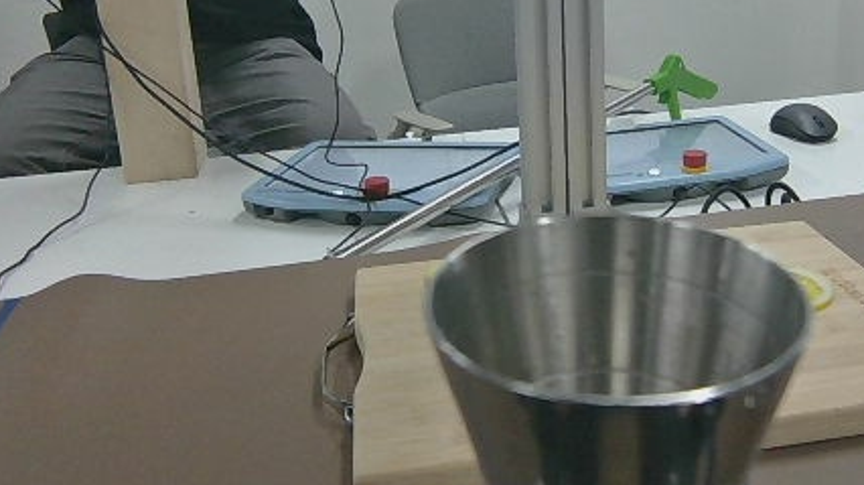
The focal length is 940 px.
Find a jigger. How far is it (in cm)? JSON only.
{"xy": [621, 352], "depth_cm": 16.5}
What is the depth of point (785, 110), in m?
1.36
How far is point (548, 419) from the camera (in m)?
0.12
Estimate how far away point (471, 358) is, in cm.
15.1
